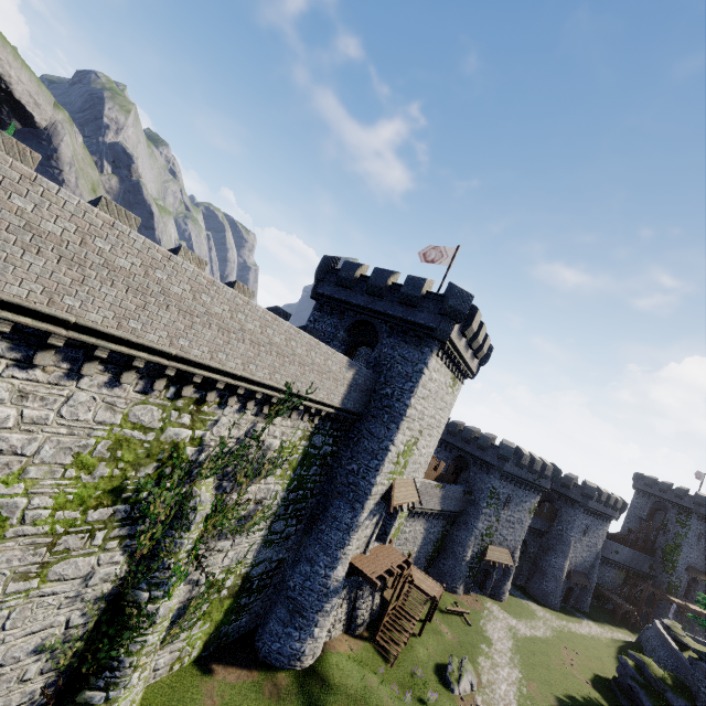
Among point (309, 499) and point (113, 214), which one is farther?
point (309, 499)

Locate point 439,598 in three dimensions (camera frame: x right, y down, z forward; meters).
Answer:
(7.36, 20.87, 30.02)

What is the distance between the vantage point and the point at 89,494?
409 inches

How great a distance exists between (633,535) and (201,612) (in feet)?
240

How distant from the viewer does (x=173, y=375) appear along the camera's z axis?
1131 centimetres

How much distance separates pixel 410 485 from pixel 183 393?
1880 centimetres

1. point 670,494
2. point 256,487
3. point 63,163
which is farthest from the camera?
point 63,163

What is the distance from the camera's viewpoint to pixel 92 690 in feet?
38.9

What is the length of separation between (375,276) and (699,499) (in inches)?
2871

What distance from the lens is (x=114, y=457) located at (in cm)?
1061

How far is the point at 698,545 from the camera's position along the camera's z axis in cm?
5959

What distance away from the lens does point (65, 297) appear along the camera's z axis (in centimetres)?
800

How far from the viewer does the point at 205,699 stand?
51.6ft

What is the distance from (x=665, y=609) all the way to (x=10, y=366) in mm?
86090

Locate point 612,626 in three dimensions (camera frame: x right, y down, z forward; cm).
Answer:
(3670, 3858, 4988)

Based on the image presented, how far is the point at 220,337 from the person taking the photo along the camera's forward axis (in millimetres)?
11656

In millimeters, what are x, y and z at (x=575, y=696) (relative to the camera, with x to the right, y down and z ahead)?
(18517, 28625, 29406)

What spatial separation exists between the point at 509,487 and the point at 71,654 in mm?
40585

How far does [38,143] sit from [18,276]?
314 feet

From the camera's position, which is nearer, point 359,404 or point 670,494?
point 359,404

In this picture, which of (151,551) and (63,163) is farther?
(63,163)

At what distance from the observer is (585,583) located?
5050cm

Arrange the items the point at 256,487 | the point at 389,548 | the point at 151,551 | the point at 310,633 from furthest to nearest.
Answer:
1. the point at 389,548
2. the point at 310,633
3. the point at 256,487
4. the point at 151,551
